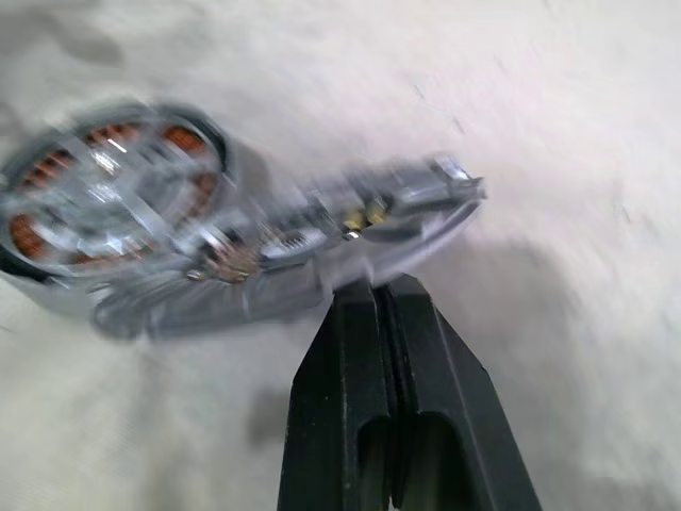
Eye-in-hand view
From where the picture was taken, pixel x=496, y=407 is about 6 centimeters away.
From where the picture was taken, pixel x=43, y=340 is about 16 centimeters away.
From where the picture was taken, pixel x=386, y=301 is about 8 centimeters away.
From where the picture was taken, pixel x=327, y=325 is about 7 centimeters away.
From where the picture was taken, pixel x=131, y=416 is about 14 centimeters away.
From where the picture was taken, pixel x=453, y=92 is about 23 centimeters away.
